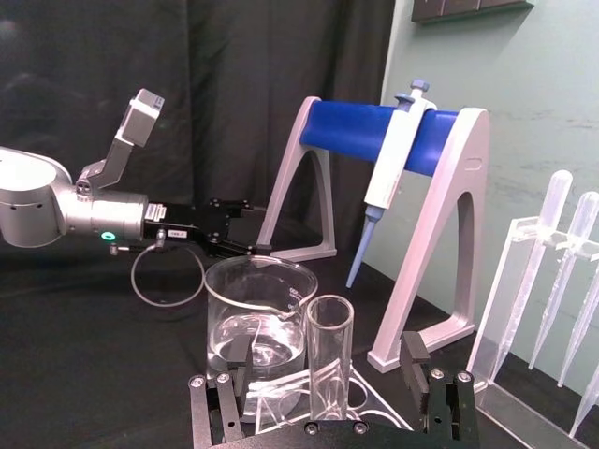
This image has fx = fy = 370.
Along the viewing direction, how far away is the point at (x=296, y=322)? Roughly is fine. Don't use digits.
Twenty-nine centimetres
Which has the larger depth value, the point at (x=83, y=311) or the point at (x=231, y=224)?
The point at (x=231, y=224)
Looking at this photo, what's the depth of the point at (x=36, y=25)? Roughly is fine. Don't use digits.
Sixty-seven centimetres
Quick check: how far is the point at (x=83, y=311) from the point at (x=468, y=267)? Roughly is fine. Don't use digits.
Forty-six centimetres
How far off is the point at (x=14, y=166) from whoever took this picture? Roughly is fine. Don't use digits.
Thirty-eight centimetres
